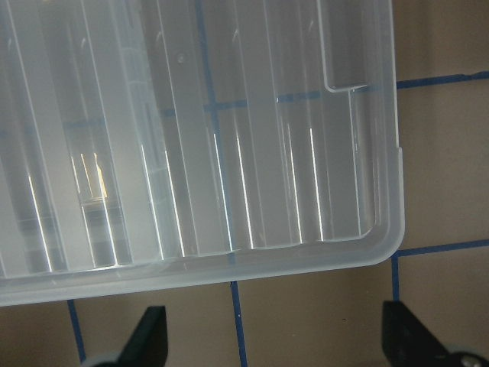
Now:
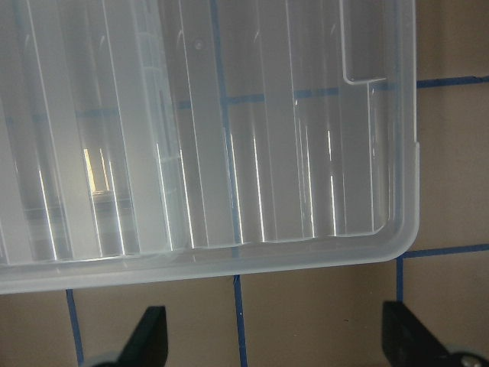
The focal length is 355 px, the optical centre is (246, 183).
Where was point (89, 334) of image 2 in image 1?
[88, 341]
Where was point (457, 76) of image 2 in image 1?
[445, 75]
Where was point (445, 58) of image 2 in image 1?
[432, 57]
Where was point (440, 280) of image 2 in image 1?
[435, 279]
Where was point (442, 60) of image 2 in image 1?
[429, 59]
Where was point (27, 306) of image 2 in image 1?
[28, 315]
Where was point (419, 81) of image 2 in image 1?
[406, 82]
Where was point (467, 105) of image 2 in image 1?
[457, 103]
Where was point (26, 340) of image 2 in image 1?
[28, 348]
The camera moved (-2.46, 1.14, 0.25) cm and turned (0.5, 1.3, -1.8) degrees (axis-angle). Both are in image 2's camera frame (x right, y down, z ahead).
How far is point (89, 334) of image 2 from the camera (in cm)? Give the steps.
Same point in image 1: (88, 341)
Lens distortion: small
Corrected for the turn = (88, 341) rotated by (-0.5, -1.3, 1.8) degrees = (73, 341)
Disparity in x = 73 - 89 = -16 px
Pixels from centre = 73 - 246 = -173 px
Depth = (focal length × move right - pixels from centre × move ahead) / disparity = (355 × (-2.46) - (-173) × 0.25) / (-16) = (-873.3 - (-43.25)) / (-16) = -830.05 / (-16) = 51.9 cm
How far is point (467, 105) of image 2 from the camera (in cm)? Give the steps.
Same point in image 1: (457, 103)
Lens distortion: small
Corrected for the turn = (457, 103) rotated by (-0.5, -1.3, 1.8) degrees = (448, 114)
Disparity in x = 448 - 467 = -19 px
Pixels from centre = 448 - 246 = 202 px
Depth = (focal length × move right - pixels from centre × move ahead) / disparity = (355 × (-2.46) - 202 × 0.25) / (-19) = (-873.3 - 50.5) / (-19) = -923.8 / (-19) = 48.6 cm
